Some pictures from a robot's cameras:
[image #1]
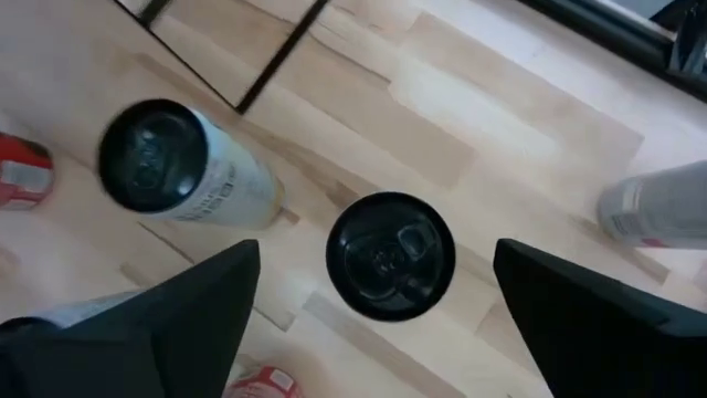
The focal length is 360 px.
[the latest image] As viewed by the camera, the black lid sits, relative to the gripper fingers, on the left.
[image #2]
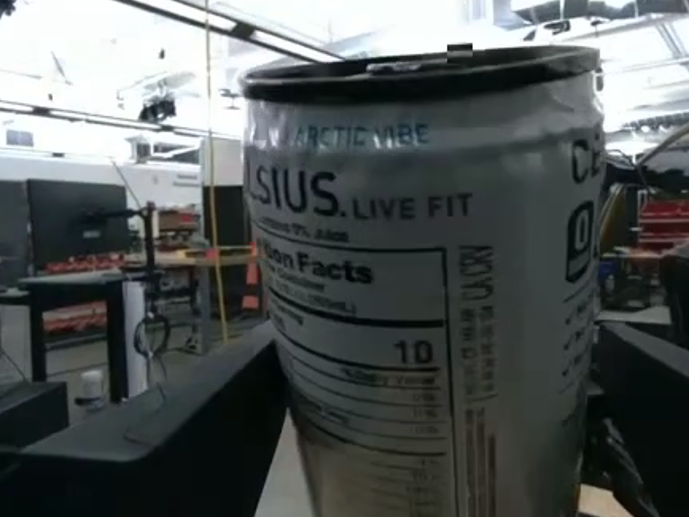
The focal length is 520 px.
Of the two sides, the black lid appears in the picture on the right.
